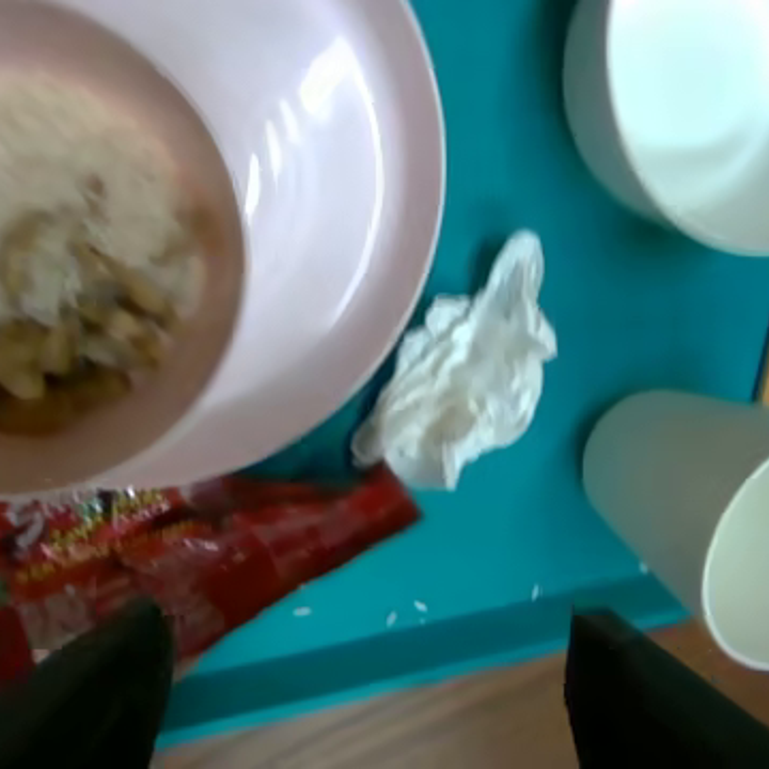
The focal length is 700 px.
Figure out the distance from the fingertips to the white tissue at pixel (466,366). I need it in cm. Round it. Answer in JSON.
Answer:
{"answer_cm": 15}
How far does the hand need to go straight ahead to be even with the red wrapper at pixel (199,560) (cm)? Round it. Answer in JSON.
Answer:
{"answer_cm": 10}
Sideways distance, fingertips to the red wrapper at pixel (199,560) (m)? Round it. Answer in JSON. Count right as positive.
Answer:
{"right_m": -0.05}
